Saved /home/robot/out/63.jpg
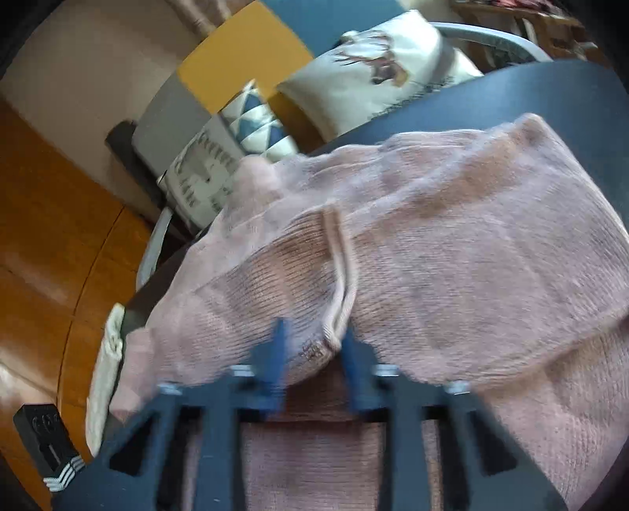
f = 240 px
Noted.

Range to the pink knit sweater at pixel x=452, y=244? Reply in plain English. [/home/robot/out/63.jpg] Its depth is about 11.4 cm.
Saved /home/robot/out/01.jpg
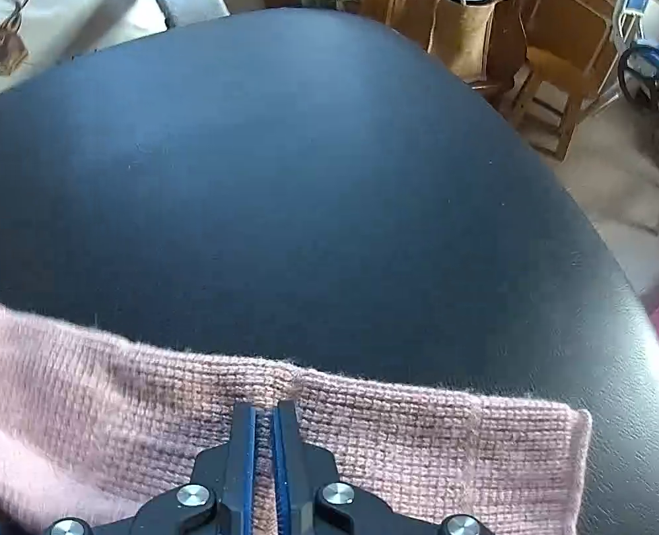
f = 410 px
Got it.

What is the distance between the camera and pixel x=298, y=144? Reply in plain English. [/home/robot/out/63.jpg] About 67.6 cm.
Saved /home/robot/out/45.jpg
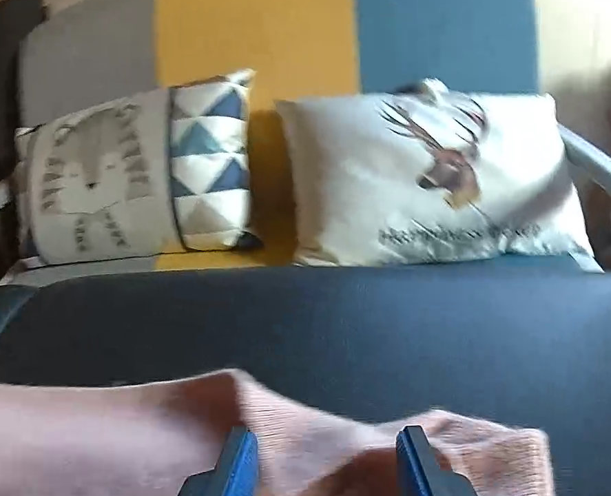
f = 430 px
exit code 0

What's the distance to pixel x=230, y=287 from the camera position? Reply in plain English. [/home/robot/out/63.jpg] It's roughly 17.6 cm from the lens.
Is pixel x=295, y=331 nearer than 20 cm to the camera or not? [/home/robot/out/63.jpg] yes
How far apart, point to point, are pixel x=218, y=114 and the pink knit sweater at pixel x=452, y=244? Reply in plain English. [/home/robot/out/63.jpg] 74.2 cm or so.
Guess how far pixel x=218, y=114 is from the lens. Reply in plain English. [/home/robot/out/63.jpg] I'd estimate 59.6 cm.
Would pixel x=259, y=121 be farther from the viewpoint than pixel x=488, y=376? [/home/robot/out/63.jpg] yes
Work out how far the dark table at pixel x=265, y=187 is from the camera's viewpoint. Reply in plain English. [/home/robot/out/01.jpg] The depth is 17.9 cm.
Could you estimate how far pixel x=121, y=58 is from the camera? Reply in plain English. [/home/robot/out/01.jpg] 25.1 cm.
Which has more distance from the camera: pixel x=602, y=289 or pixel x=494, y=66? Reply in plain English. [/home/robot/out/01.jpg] Farther: pixel x=494, y=66
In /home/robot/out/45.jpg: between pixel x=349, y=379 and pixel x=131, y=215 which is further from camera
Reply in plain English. It's pixel x=131, y=215.
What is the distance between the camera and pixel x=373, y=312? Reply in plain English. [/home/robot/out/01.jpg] It's about 14.9 cm away.
